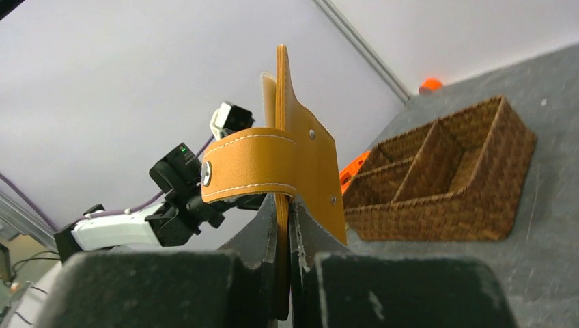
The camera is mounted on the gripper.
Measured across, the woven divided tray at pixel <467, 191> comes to 269 mm.
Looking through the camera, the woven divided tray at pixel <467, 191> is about 315 mm away.
